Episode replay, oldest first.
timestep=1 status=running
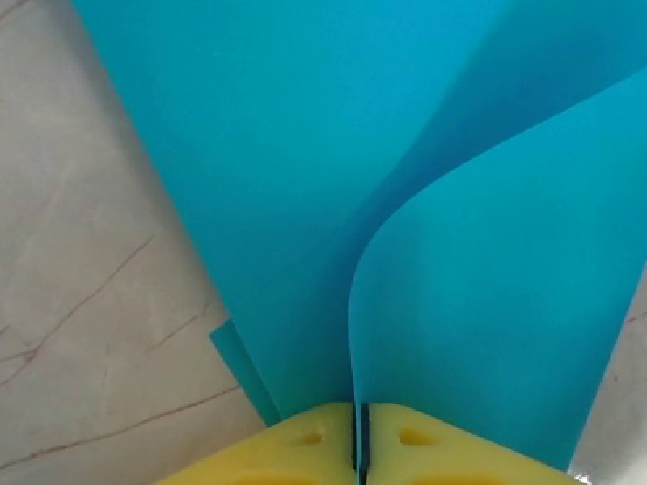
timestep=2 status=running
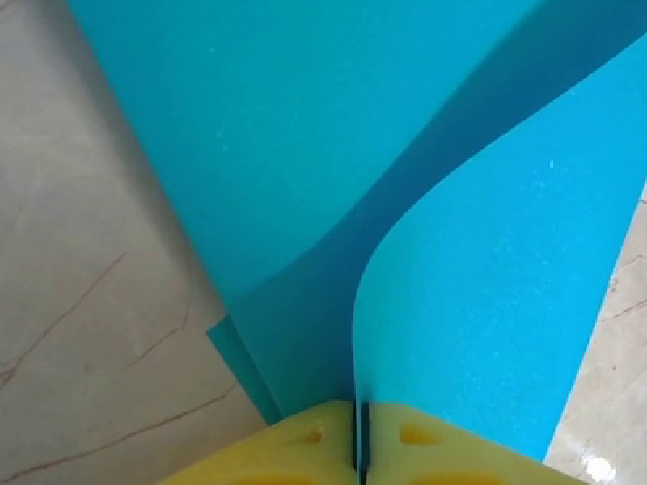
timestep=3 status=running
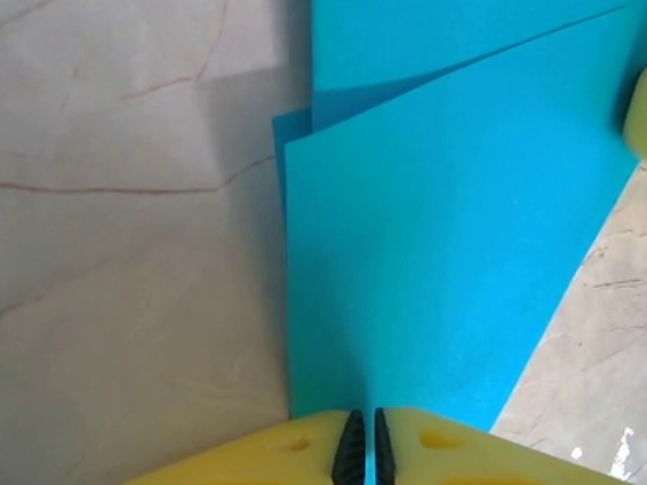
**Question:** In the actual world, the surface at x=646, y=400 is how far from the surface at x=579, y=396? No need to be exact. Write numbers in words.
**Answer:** thirty-three millimetres

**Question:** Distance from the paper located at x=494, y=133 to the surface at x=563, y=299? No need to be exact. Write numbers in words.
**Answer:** forty-four millimetres

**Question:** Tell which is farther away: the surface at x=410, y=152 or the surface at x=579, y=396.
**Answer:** the surface at x=579, y=396

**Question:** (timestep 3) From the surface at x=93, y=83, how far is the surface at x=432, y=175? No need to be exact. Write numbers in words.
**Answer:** forty-four millimetres

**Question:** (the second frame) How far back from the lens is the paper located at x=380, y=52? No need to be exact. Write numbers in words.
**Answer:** seventy-nine millimetres

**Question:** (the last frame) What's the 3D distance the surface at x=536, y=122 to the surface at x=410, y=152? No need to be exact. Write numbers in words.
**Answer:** twenty-four millimetres

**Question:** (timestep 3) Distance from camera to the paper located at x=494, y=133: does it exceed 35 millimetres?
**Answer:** yes

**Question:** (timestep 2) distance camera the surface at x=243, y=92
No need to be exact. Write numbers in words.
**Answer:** seventy-two millimetres

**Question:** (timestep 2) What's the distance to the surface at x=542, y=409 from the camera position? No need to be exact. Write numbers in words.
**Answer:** one hundred nineteen millimetres

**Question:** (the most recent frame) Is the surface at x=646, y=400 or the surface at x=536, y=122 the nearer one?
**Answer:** the surface at x=536, y=122

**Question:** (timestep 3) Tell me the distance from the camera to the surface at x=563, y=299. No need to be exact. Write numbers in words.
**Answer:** one hundred sixteen millimetres

